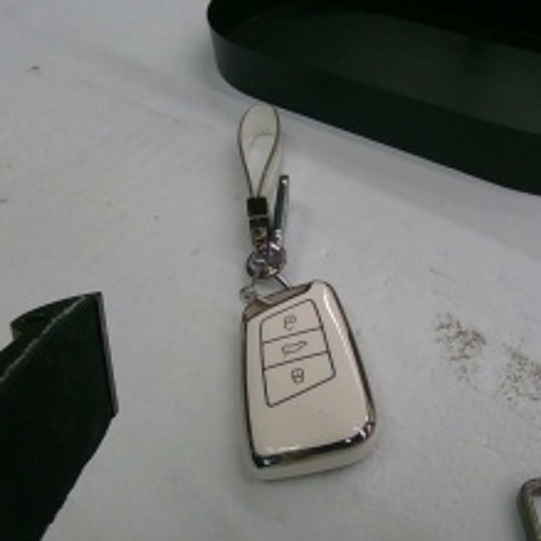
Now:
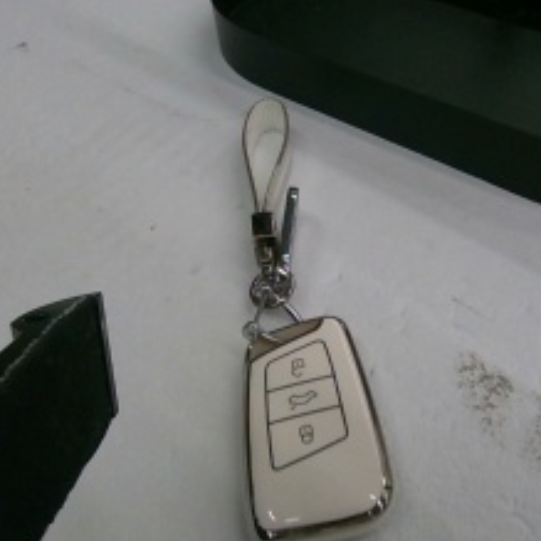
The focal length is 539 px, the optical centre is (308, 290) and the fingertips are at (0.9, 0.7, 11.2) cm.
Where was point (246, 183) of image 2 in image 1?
[242, 177]
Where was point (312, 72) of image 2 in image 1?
[300, 80]
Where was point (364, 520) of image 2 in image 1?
[348, 445]
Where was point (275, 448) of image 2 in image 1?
[270, 388]
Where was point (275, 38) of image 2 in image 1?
[267, 56]
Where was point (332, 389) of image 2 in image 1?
[320, 338]
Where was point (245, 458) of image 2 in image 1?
[243, 398]
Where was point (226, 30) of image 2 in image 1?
[223, 49]
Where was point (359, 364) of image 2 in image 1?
[346, 320]
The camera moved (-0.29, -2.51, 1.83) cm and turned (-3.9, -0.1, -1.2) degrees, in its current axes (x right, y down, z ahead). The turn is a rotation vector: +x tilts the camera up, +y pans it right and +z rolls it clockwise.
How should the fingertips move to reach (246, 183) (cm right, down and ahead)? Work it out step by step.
Same point in image 1: (242, 177)
Lens distortion: small
Corrected for the turn = (242, 177) rotated by (3.9, 0.1, 1.2) degrees = (245, 137)
Disparity in y = 137 - 183 = -46 px
Pixels from centre = 137 - 290 = -153 px
Depth = (focal length × move down - pixels from centre × move ahead) / disparity = (539 × (-2.51) - (-153) × 1.83) / (-46) = (-1352.89 - (-279.99)) / (-46) = -1072.9 / (-46) = 23.3 cm
Right of the camera = (x - centre x) × depth / focal length = (246 - 308) × 23.3 / 539 = -2.7 cm
Down from the camera = (y - centre y) × depth / focal length = (183 - 290) × 23.3 / 539 = -4.6 cm
From the fingertips = (right, down, depth) - fingertips = (-2.7, -4.6, 23.3) - (0.9, 0.7, 11.2) = (-3.6, -5.3, 12.1) cm
If I closed now, would that point be between the fingertips? no
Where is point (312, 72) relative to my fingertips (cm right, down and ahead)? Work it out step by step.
Same point in image 1: (300, 80)
Lens distortion: small
Corrected for the turn = (300, 80) rotated by (3.9, 0.1, 1.2) degrees = (306, 36)
Disparity in y = 36 - 72 = -36 px
Pixels from centre = 36 - 290 = -254 px
Depth = (focal length × move down - pixels from centre × move ahead) / disparity = (539 × (-2.51) - (-254) × 1.83) / (-36) = (-1352.89 - (-464.82)) / (-36) = -888.07 / (-36) = 24.7 cm
Right of the camera = (x - centre x) × depth / focal length = (312 - 308) × 24.7 / 539 = 0.2 cm
Down from the camera = (y - centre y) × depth / focal length = (72 - 290) × 24.7 / 539 = -10.0 cm
From the fingertips = (right, down, depth) - fingertips = (0.2, -10.0, 24.7) - (0.9, 0.7, 11.2) = (-0.7, -10.7, 13.5) cm
If I closed now, would that point be between the fingertips? no
